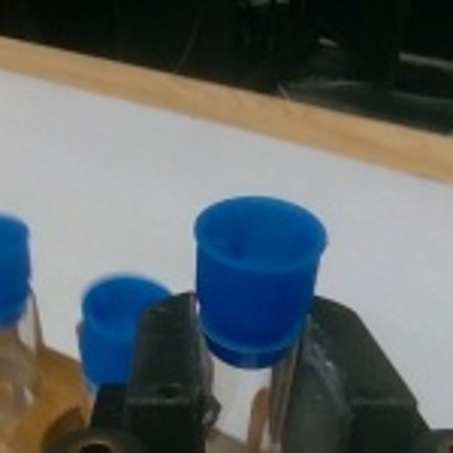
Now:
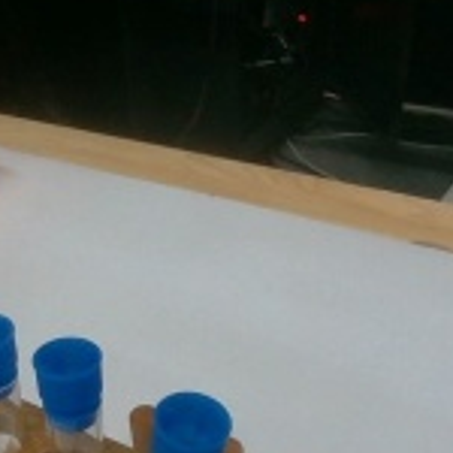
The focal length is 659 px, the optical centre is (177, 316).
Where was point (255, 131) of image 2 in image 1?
[246, 74]
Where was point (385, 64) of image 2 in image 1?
[384, 8]
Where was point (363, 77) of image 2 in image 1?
[361, 21]
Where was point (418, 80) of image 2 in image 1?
[417, 28]
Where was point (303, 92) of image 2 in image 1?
[298, 36]
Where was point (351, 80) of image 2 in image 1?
[349, 24]
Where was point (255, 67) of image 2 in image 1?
[249, 7]
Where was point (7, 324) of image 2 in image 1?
out of view
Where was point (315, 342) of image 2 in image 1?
hidden
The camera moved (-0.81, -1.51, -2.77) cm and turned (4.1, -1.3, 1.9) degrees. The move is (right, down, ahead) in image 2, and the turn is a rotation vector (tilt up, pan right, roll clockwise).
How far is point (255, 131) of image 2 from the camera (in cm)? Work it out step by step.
Match in image 1: (246, 74)
Lens distortion: small
With the camera's turn undone = (246, 74) rotated by (-4.1, 1.3, -1.9) degrees = (252, 123)
Disparity in y = 123 - 131 = -8 px, too small to triangulate
Depth by eye ≈ 182.9 cm
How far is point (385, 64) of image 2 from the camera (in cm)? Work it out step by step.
Match in image 1: (384, 8)
Lens distortion: small
With the camera's turn undone = (384, 8) rotated by (-4.1, 1.3, -1.9) degrees = (385, 55)
Disparity in y = 55 - 64 = -9 px, too small to triangulate
Depth by eye ≈ 165.9 cm
